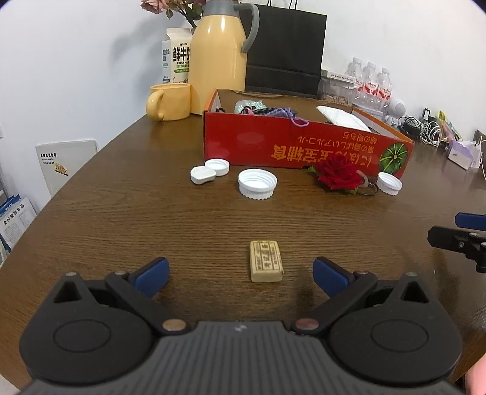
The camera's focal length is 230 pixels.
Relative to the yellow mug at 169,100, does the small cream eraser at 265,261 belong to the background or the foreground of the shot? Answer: the foreground
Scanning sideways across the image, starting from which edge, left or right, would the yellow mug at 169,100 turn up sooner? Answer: left
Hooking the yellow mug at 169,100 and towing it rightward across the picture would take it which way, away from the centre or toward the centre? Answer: toward the centre
